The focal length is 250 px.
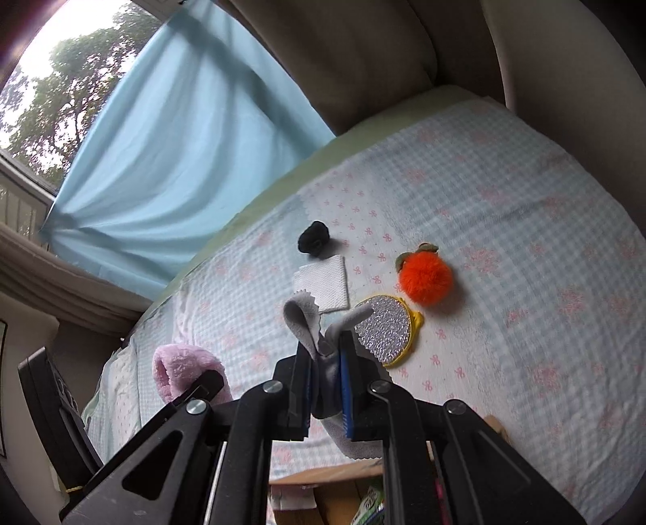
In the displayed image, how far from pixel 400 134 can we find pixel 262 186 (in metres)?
0.595

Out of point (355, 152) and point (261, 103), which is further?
point (261, 103)

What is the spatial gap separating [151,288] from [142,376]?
53.2cm

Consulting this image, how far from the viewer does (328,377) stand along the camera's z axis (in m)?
0.104

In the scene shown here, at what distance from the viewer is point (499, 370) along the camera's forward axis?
0.246m

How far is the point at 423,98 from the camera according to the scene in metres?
0.489

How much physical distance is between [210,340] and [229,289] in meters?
0.142

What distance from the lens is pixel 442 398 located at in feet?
0.906

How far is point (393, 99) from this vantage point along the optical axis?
0.532 meters

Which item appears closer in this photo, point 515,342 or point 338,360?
point 338,360

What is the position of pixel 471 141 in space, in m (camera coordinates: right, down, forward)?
(0.293, -0.267, 0.373)

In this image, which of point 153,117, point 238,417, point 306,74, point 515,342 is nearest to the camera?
point 238,417

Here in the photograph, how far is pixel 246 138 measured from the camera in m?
0.729

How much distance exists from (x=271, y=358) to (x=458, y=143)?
565 millimetres

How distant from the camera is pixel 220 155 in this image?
743 mm

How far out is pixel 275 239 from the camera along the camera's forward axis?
56.3 centimetres

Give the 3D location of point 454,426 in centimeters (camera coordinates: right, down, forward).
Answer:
(3.9, 4.5, 5.6)

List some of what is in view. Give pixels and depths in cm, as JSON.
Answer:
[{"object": "folded white textured napkin", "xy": [323, 283], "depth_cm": 44.3}]
